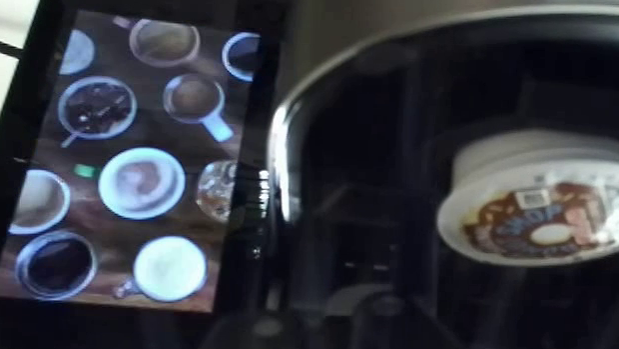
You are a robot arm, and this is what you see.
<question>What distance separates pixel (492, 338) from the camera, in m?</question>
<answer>0.200 m</answer>
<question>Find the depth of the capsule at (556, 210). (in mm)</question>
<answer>140 mm</answer>
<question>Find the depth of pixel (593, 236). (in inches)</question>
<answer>5.9 in</answer>
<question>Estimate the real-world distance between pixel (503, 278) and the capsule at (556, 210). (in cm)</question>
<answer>6.3 cm</answer>
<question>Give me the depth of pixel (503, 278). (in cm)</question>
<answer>19.9 cm</answer>
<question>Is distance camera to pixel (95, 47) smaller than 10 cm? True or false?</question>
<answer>false</answer>
